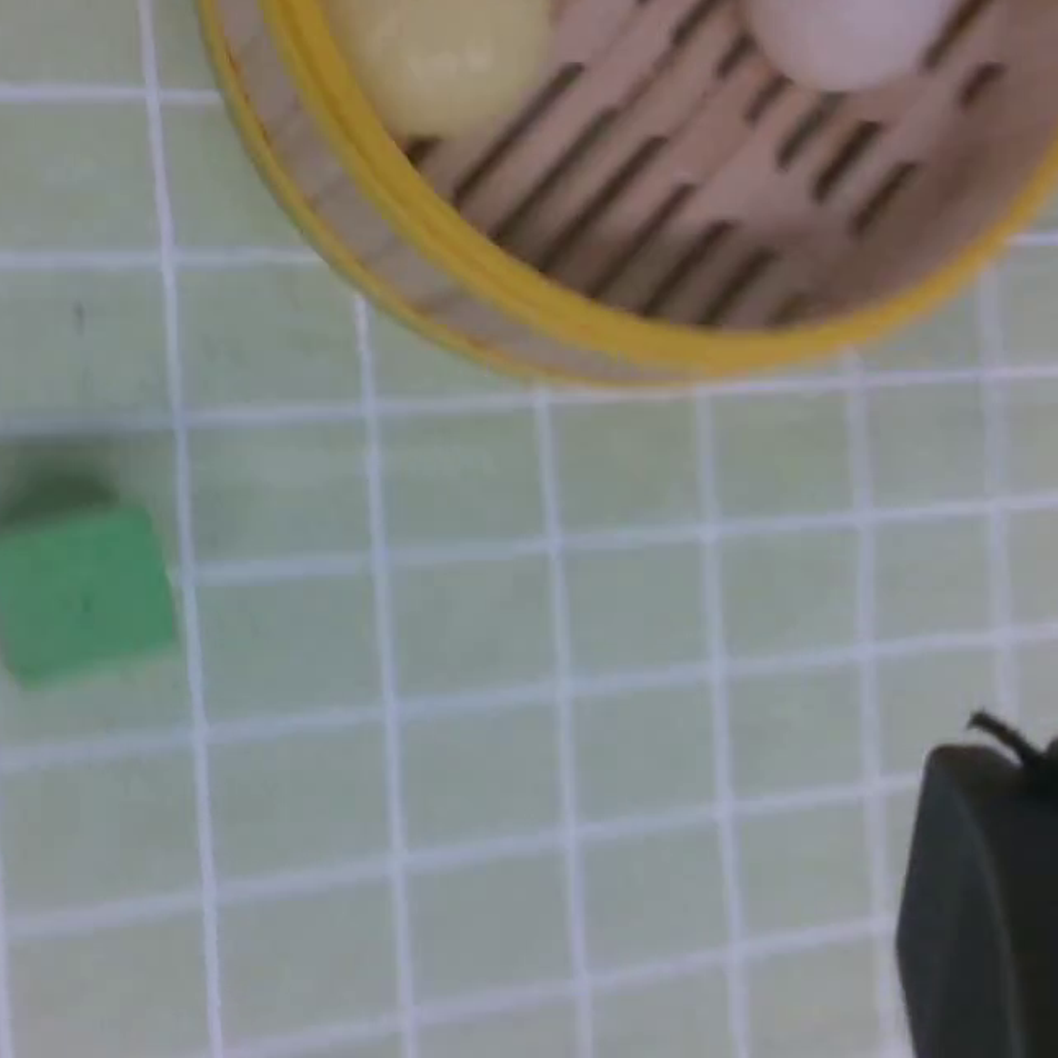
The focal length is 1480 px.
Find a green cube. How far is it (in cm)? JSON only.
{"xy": [74, 564], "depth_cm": 31.3}
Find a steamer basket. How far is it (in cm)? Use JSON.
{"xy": [706, 220], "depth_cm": 36.3}
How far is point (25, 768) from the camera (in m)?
0.342
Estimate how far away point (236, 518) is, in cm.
36.0
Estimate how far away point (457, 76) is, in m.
0.313
